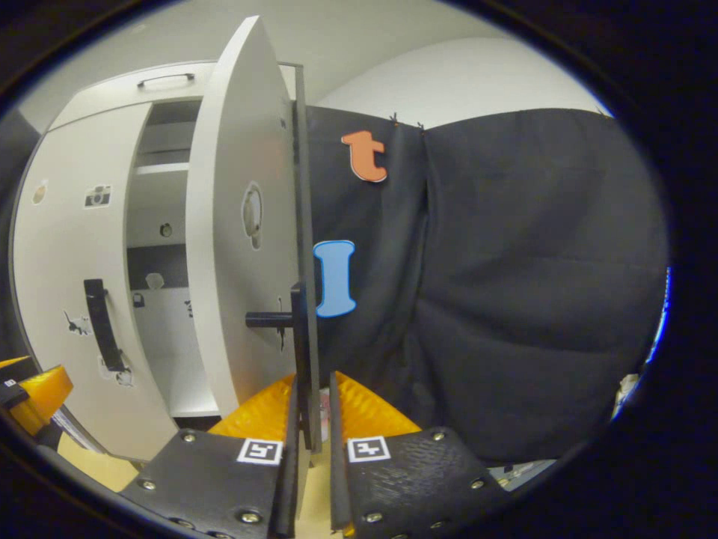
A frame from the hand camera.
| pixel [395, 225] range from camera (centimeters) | 88 |
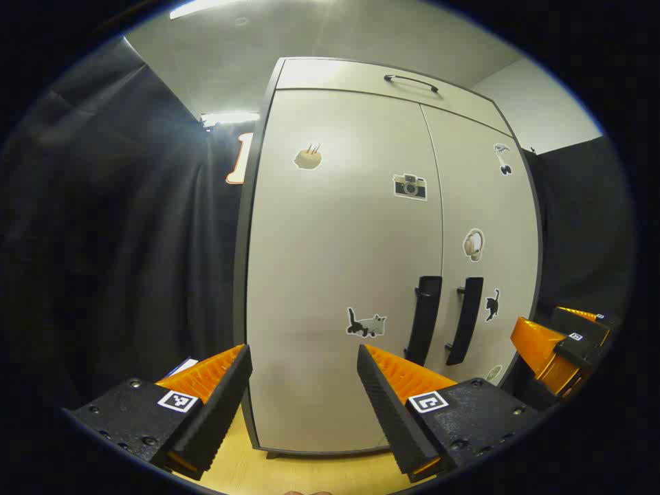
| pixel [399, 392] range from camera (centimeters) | 9 |
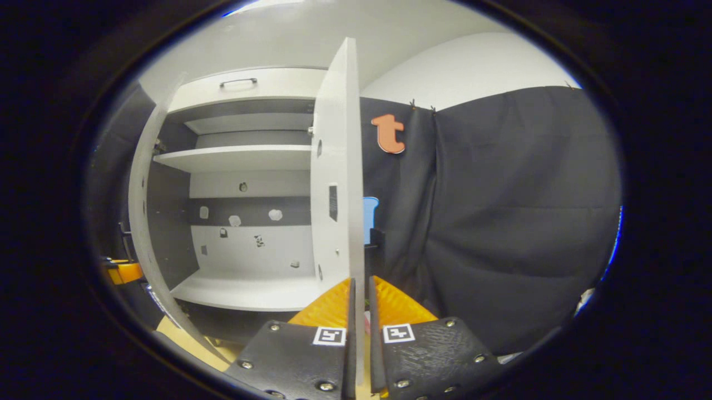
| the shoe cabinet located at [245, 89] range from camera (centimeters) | 27 |
